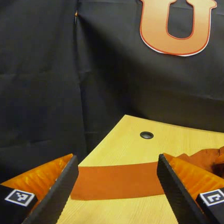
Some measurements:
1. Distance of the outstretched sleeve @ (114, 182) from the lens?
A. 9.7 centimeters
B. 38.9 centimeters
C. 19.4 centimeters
B
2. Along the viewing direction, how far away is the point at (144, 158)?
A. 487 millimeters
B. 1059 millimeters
A
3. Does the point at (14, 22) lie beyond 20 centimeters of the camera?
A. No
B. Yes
B
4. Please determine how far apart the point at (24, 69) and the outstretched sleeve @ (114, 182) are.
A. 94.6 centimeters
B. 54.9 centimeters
B
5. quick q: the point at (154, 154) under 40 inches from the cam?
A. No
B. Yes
B
